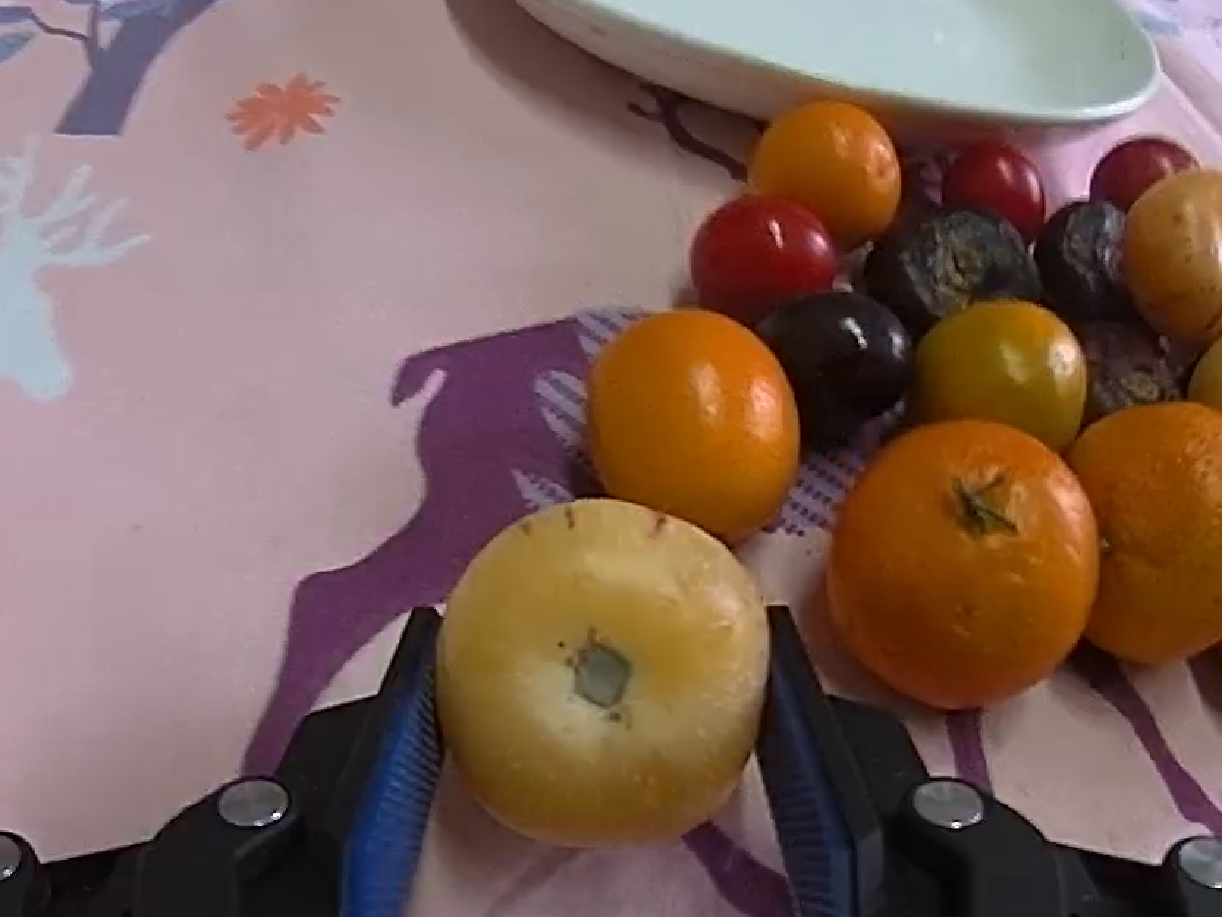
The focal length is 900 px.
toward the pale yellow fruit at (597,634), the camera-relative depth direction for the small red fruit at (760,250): closer
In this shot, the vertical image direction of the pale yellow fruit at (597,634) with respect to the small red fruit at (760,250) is down.
